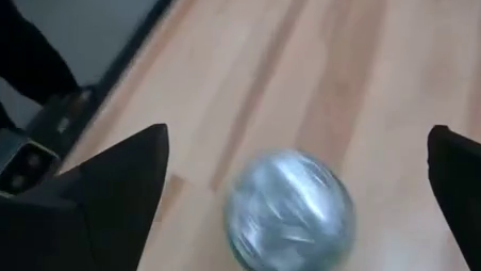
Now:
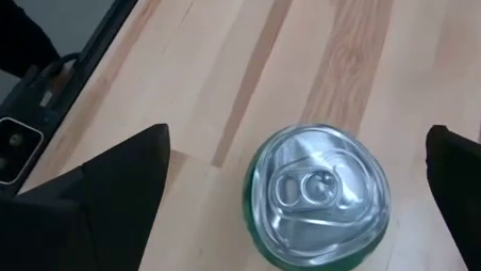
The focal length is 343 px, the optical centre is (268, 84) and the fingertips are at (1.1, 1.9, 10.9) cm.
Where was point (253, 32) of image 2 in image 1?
[251, 68]
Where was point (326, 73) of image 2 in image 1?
[316, 106]
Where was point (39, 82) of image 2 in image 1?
[59, 110]
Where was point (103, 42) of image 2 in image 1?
[117, 74]
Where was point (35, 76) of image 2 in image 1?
[56, 104]
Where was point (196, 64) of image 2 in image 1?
[198, 96]
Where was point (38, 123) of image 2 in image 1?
[55, 145]
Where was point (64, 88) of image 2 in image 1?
[79, 115]
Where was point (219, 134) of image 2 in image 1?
[216, 162]
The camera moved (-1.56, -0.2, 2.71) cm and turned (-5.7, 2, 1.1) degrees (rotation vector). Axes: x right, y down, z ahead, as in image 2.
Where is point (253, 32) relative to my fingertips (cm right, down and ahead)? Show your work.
Match in image 1: (251, 68)
Lens distortion: small
Without the rotation = (251, 68) rotated by (5.7, -2, -1.1) degrees = (238, 34)
Disparity in x = 238 − 253 = -15 px
Pixels from centre = 238 − 268 = -30 px
Depth = (focal length × move right − pixels from centre × move ahead) ÷ disparity = (343 × (-1.56) − (-30) × 2.71) ÷ (-15) = (-535.08 − (-81.3)) ÷ (-15) = -453.78 ÷ (-15) = 30.3 cm
Right of the camera = (x − centre x) × depth ÷ focal length = (253 − 268) × 30.3 ÷ 343 = -1.3 cm
Down from the camera = (y − centre y) × depth ÷ focal length = (32 − 84) × 30.3 ÷ 343 = -4.6 cm
From the fingertips = (right, down, depth) − fingertips = (-1.3, -4.6, 30.3) − (1.1, 1.9, 10.9) = (-2.4, -6.5, 19.4) cm
Between the fingers? no
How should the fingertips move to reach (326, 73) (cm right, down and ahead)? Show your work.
Match in image 1: (316, 106)
Lens distortion: small
Without the rotation = (316, 106) rotated by (5.7, -2, -1.1) degrees = (304, 71)
Disparity in x = 304 − 326 = -22 px
Pixels from centre = 304 − 268 = 36 px
Depth = (focal length × move right − pixels from centre × move ahead) ÷ disparity = (343 × (-1.56) − 36 × 2.71) ÷ (-22) = (-535.08 − 97.56) ÷ (-22) = -632.64 ÷ (-22) = 28.8 cm
Right of the camera = (x − centre x) × depth ÷ focal length = (326 − 268) × 28.8 ÷ 343 = 4.9 cm
Down from the camera = (y − centre y) × depth ÷ focal length = (73 − 84) × 28.8 ÷ 343 = -0.9 cm
From the fingertips = (right, down, depth) − fingertips = (4.9, -0.9, 28.8) − (1.1, 1.9, 10.9) = (3.8, -2.8, 17.9) cm
Between the fingers? no
